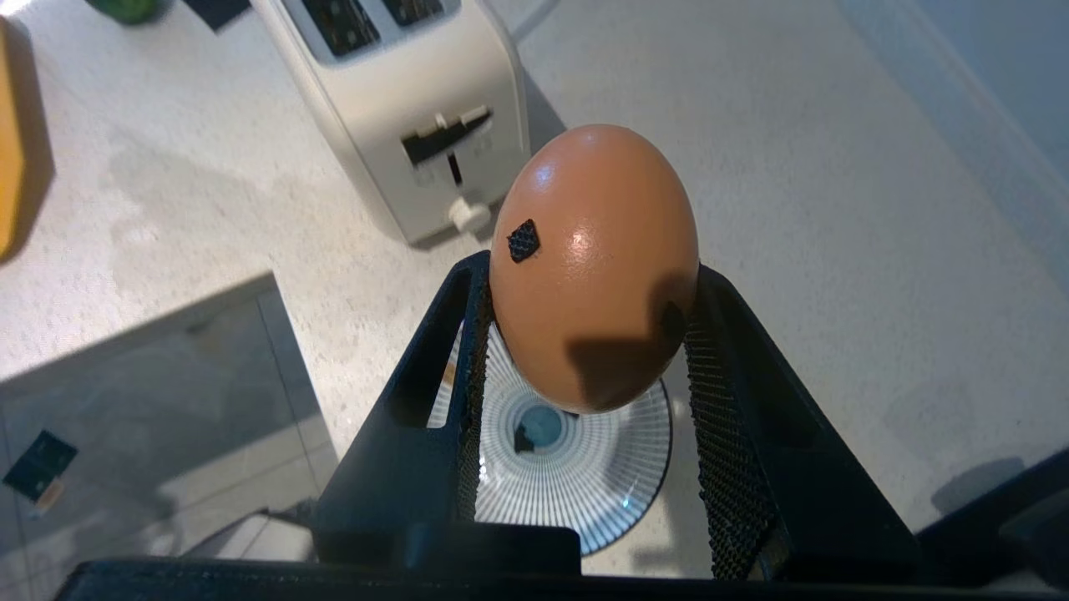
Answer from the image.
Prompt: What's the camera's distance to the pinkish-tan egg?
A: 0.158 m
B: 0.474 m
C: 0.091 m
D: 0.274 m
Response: C: 0.091 m

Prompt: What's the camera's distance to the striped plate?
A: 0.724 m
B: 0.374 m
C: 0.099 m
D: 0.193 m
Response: B: 0.374 m

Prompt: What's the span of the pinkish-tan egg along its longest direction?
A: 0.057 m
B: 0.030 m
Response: A: 0.057 m

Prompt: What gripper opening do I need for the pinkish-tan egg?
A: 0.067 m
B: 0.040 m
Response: B: 0.040 m

